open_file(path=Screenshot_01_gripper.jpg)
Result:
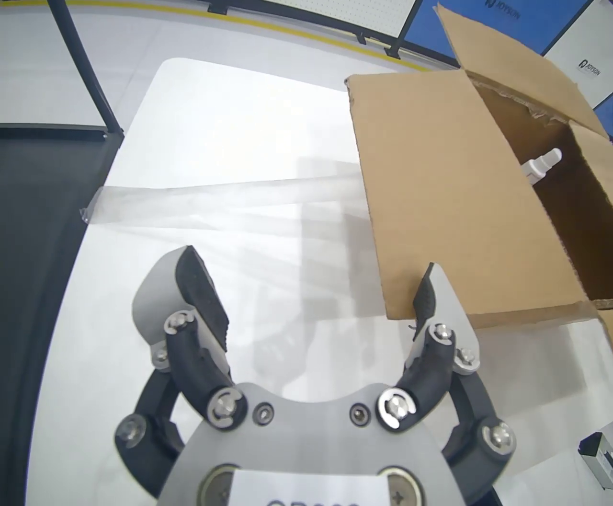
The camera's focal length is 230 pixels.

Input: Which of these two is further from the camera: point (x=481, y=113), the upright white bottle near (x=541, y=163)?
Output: upright white bottle near (x=541, y=163)
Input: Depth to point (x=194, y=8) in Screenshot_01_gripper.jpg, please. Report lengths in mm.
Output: 1588
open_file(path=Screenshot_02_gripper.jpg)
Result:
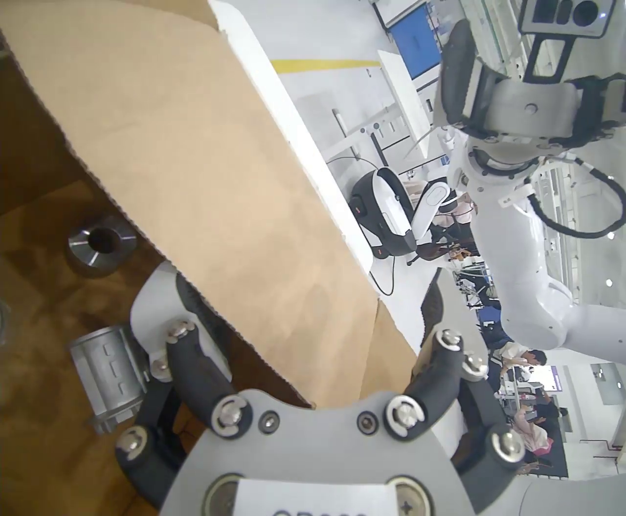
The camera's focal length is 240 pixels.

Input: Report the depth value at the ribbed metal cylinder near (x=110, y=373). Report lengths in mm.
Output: 143
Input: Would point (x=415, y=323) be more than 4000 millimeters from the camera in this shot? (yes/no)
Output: No
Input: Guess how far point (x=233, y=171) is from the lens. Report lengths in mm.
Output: 122
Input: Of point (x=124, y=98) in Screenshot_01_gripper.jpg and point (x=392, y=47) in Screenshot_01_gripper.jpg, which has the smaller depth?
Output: point (x=124, y=98) in Screenshot_01_gripper.jpg
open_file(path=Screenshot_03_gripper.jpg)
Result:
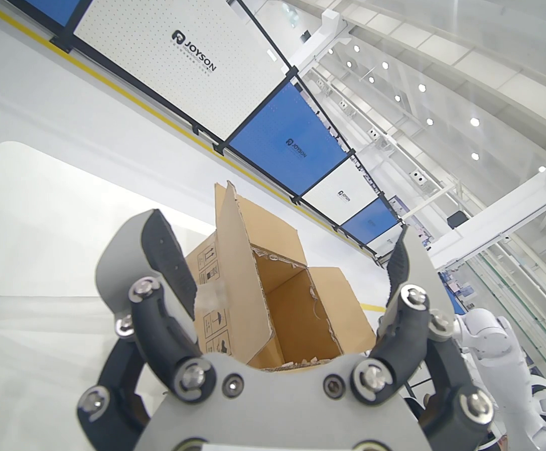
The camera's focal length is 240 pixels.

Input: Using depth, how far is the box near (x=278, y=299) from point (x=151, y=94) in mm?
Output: 2290
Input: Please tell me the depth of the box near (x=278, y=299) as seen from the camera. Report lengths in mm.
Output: 674
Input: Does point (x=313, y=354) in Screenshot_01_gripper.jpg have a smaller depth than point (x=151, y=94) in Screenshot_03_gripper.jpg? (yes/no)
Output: Yes
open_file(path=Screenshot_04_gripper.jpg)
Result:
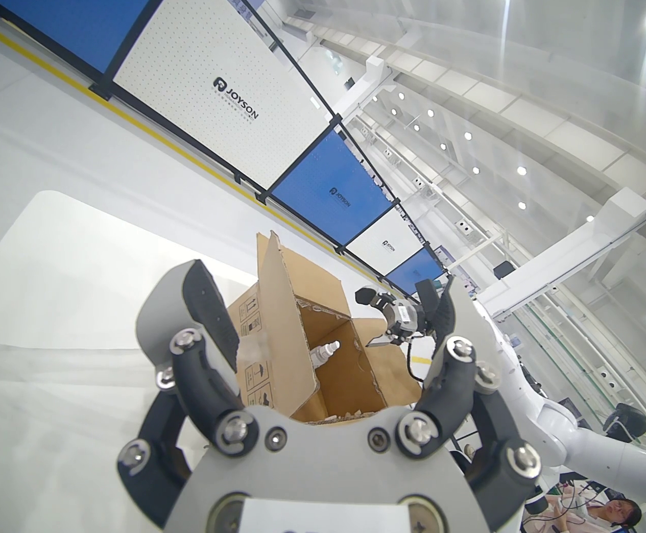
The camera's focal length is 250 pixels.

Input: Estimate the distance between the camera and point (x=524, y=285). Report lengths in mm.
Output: 4695
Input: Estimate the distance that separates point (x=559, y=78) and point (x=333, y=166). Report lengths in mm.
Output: 4386
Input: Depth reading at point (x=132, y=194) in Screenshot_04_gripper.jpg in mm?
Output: 1390
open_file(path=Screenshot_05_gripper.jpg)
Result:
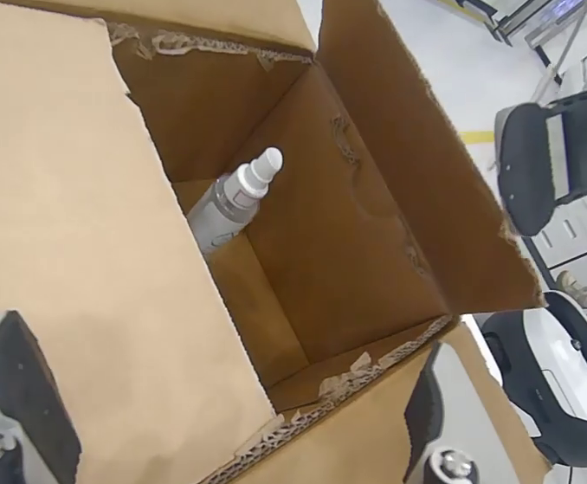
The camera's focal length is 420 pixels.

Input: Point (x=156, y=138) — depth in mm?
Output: 326
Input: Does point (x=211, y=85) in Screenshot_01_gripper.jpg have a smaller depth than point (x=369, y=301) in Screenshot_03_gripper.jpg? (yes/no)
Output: Yes
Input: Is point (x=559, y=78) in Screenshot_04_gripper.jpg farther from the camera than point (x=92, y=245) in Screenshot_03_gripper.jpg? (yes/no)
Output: Yes
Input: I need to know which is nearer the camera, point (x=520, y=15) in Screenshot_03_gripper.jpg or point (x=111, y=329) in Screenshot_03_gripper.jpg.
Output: point (x=111, y=329) in Screenshot_03_gripper.jpg
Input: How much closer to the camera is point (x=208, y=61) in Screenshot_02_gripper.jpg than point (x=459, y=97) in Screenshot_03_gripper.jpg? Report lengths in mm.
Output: 4704
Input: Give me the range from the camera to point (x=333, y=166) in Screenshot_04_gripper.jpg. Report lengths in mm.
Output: 2682
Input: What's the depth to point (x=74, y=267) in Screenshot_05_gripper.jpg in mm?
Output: 147
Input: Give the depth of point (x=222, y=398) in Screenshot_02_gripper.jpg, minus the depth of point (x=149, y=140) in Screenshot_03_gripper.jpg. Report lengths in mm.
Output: -1786
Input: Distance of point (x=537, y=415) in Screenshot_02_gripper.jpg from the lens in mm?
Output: 3061
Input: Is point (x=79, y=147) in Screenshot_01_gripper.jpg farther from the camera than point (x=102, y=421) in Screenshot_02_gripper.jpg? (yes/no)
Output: Yes
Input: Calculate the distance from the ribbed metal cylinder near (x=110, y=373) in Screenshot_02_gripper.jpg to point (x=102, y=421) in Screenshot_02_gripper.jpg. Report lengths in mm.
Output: 28
